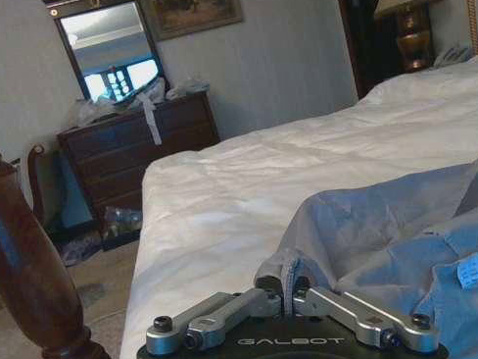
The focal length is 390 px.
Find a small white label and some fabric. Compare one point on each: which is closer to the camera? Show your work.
Small white label: at (473, 268), depth ≈ 28.9 cm
Fabric: at (220, 204), depth ≈ 77.3 cm
Comparison: 28.9 < 77.3
Closer: small white label
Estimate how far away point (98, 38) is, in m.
3.210
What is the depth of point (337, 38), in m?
3.824
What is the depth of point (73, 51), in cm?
317.8
